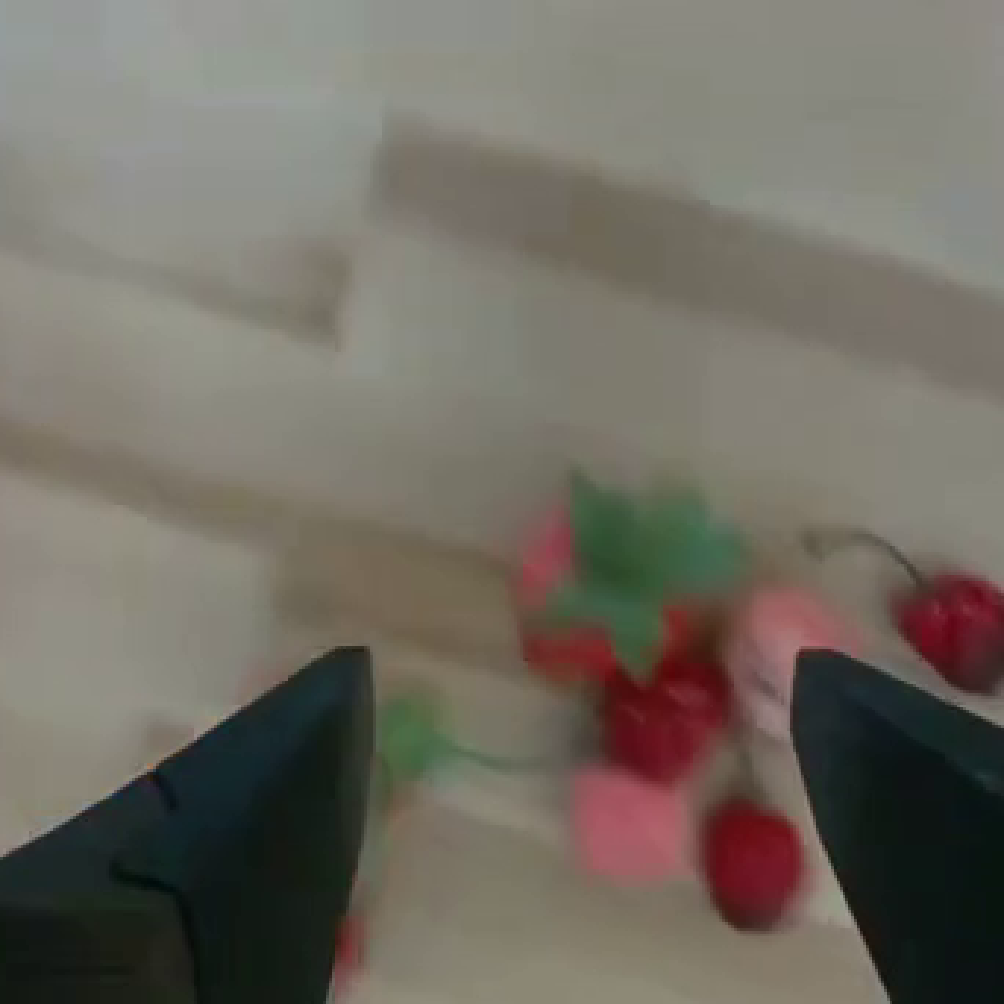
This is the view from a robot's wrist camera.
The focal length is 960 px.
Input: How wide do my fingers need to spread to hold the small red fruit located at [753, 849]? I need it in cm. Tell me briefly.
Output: That'd be about 1.9 centimeters.
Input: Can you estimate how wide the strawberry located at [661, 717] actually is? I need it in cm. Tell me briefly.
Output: My estimate is 2.3 centimeters.
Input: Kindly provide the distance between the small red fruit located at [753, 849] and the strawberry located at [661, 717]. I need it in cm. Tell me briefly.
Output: ~3.4 centimeters
